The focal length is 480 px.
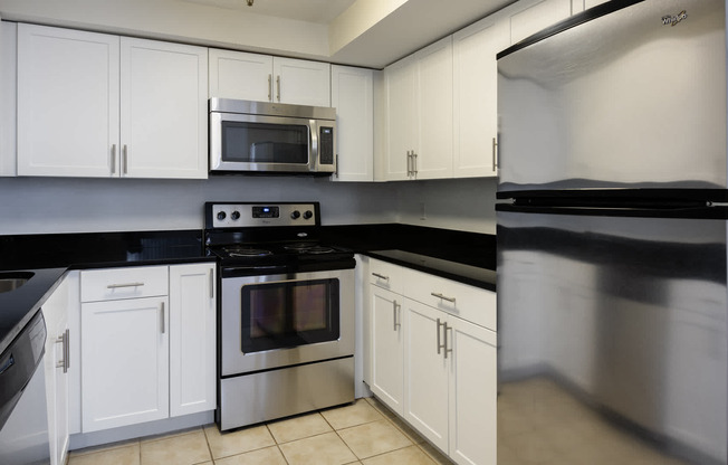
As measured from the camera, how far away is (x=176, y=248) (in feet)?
8.96

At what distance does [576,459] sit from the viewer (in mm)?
1156

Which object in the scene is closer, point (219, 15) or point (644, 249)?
point (644, 249)

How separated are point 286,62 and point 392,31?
730 millimetres

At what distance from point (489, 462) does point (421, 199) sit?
72.5 inches

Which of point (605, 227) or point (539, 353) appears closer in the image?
point (605, 227)

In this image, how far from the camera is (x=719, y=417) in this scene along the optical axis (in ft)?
2.86

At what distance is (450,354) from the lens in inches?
80.5

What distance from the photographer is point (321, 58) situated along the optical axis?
9.49 ft

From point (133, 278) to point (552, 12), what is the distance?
216 centimetres

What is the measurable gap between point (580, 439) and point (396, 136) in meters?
2.10

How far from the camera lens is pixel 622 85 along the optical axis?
102cm

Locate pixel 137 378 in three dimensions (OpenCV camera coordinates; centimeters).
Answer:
(-111, 71, 235)

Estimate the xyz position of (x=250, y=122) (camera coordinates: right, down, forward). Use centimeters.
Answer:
(-64, -62, 271)

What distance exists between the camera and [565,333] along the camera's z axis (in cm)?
117

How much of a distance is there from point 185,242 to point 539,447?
2311mm

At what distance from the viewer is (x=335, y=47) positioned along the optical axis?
2768 mm

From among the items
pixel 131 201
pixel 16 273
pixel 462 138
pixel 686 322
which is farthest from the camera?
pixel 131 201

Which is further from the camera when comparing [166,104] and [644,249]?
[166,104]

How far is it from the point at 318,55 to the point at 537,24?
1354 millimetres

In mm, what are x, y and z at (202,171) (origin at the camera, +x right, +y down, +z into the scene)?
(-899, -339, 2680)

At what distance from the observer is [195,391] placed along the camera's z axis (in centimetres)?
247

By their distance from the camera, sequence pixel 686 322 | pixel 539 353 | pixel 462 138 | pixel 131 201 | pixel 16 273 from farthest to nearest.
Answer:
pixel 131 201
pixel 462 138
pixel 16 273
pixel 539 353
pixel 686 322
